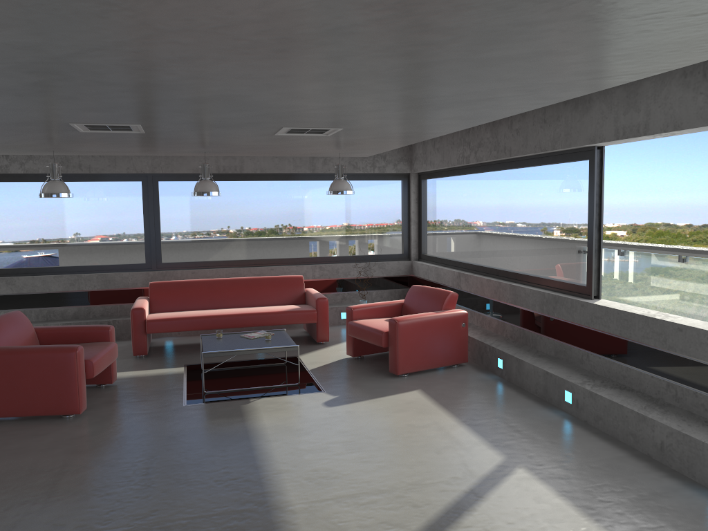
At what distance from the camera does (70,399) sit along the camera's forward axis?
563 centimetres

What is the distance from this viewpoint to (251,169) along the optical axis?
380 inches

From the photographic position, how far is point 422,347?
693 centimetres

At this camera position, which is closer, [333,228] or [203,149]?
[203,149]

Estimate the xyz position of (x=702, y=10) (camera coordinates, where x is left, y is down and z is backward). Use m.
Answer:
(-1.33, -0.97, -2.33)

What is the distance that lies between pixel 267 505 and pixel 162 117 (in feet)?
9.86

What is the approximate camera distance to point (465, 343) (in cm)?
726

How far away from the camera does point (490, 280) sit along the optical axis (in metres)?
7.79

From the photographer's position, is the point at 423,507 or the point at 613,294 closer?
the point at 423,507

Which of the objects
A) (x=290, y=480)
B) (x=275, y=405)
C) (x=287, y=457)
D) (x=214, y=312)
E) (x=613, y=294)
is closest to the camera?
(x=290, y=480)

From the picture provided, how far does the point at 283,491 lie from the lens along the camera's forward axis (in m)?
4.15

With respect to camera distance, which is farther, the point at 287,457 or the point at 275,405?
the point at 275,405

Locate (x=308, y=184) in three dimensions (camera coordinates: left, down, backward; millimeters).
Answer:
(744, -1335, -10073)

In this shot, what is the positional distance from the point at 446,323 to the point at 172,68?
4718 millimetres

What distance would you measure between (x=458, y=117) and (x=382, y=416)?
8.95 ft

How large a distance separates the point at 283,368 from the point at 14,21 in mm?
5484

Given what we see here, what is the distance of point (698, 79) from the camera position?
14.9ft

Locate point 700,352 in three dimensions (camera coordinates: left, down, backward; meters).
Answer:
(-2.61, 0.66, -4.62)

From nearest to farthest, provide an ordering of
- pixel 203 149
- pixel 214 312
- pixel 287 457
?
1. pixel 287 457
2. pixel 203 149
3. pixel 214 312

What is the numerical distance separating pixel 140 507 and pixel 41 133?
364 cm

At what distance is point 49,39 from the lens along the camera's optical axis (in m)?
2.59

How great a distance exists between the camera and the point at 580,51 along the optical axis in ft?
9.62

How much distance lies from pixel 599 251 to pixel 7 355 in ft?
18.5
